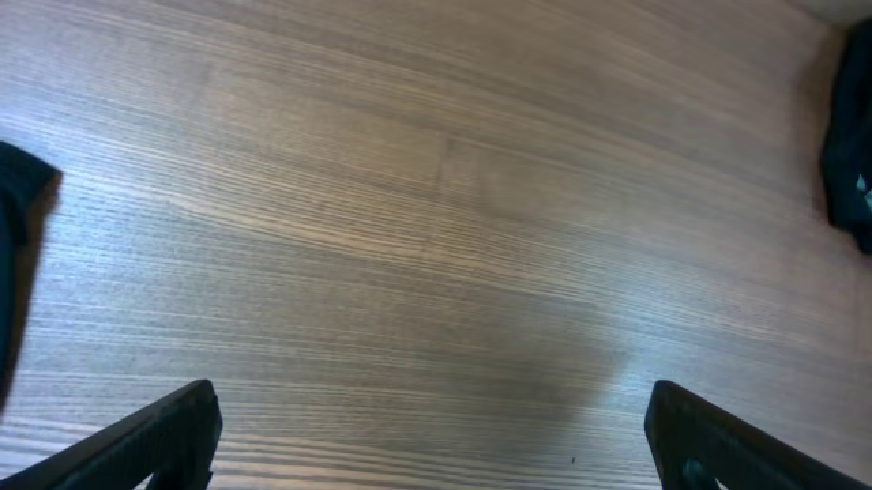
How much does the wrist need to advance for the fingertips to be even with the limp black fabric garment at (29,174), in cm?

Approx. 15.2 centimetres.

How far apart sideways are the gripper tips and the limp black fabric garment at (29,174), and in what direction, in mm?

214 millimetres left or so.

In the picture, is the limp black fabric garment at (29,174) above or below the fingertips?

The limp black fabric garment at (29,174) appears above the fingertips in the picture.

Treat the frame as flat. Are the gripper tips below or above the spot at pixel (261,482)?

The gripper tips appear above the spot at pixel (261,482) in the frame.

